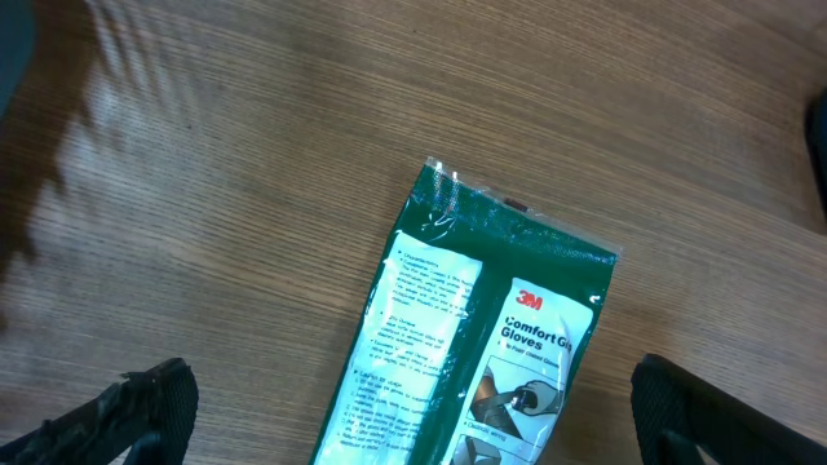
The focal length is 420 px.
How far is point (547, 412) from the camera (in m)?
0.242
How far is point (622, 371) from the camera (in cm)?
26.9
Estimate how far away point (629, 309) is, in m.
0.273
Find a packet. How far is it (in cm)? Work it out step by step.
Position in the image: (486, 297)
Edges: (364, 308), (570, 382)
Apparent size = sqrt((570 - 364)^2 + (382 - 308)^2) = 219 px
Actual size ≈ 12.9 cm
Distance from the camera = focal length * actual size / apparent size = 420 * 12.9 / 219 = 24.7 cm
